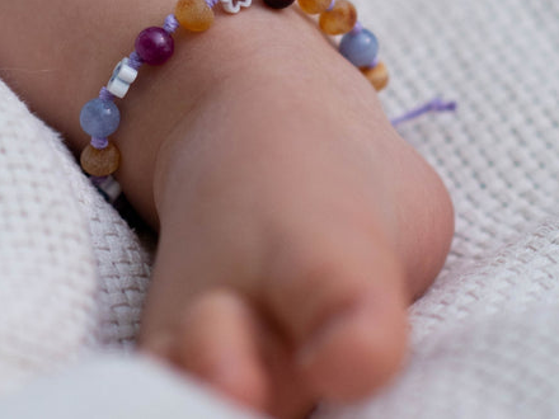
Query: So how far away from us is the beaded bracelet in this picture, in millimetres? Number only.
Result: 243
